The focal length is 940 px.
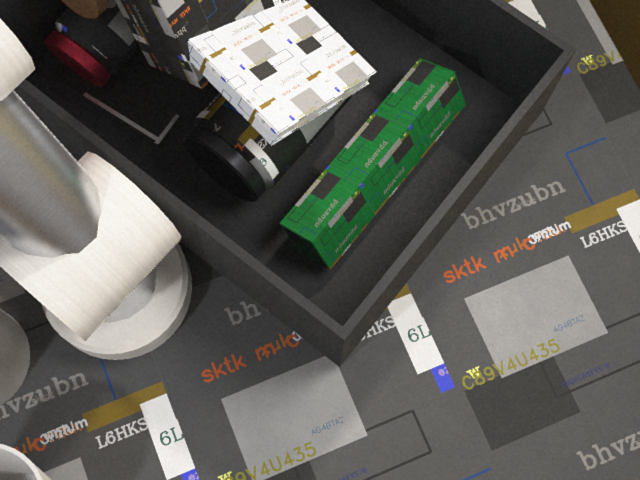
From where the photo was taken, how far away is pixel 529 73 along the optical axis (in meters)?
0.81

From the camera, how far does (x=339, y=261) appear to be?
0.82m

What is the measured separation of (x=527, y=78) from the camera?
0.82 m

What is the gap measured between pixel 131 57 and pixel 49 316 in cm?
25.8

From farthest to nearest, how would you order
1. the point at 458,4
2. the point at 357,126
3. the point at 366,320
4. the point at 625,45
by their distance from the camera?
the point at 625,45 → the point at 357,126 → the point at 458,4 → the point at 366,320

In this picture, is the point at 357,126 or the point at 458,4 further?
the point at 357,126

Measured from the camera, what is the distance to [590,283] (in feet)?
2.69

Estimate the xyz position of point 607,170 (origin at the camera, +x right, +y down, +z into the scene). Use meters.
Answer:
(0.259, -0.063, 0.849)

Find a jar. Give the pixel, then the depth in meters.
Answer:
(93, 43), 0.808 meters

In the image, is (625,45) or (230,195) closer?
(230,195)

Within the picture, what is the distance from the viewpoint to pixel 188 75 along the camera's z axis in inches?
29.04

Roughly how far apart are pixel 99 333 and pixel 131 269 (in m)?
0.12

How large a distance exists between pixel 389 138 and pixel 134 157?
0.23 meters

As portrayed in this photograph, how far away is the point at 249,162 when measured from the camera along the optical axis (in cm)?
76.5

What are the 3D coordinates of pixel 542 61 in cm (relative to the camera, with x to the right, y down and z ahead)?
(18.5, -14.8, 78.3)

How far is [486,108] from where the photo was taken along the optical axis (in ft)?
2.83

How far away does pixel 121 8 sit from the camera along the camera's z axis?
728 mm

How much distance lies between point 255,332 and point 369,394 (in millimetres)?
110

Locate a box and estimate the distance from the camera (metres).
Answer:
(374, 163), 0.786 metres
